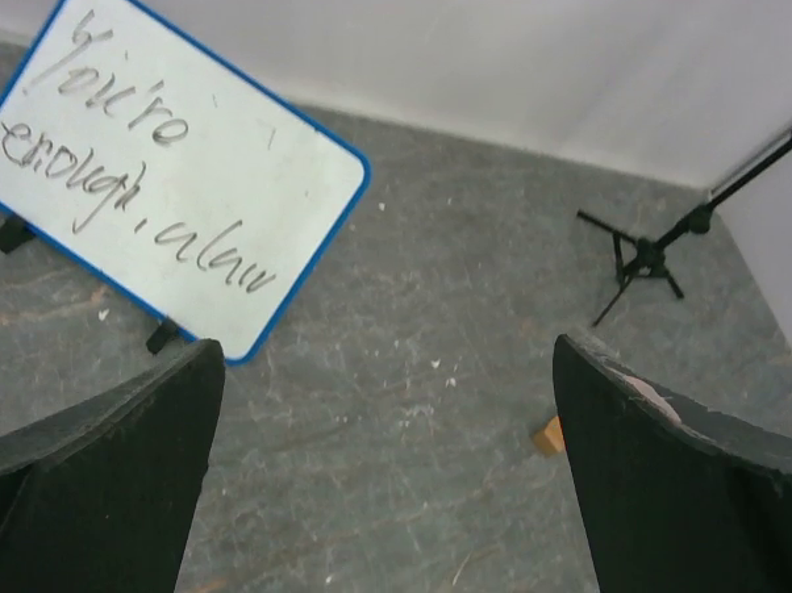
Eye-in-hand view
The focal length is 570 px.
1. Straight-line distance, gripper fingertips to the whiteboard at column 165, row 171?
15.3 in.
